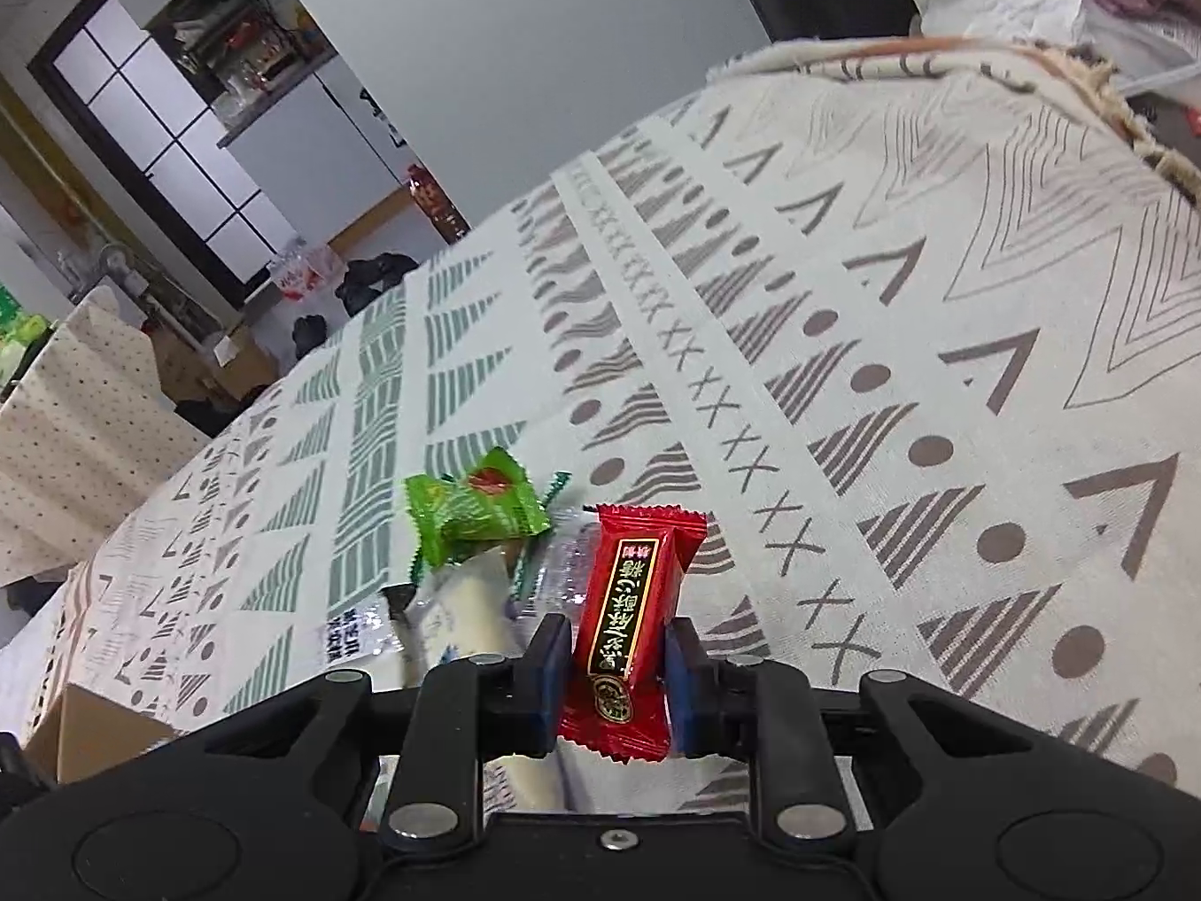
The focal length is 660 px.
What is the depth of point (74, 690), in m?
0.245
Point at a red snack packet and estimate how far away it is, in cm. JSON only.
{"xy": [631, 623], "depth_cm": 12.7}
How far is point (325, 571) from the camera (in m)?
0.369
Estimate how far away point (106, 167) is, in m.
2.211
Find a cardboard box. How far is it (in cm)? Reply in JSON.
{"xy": [96, 728], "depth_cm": 24.2}
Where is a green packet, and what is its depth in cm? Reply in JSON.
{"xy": [476, 508], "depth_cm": 26.6}
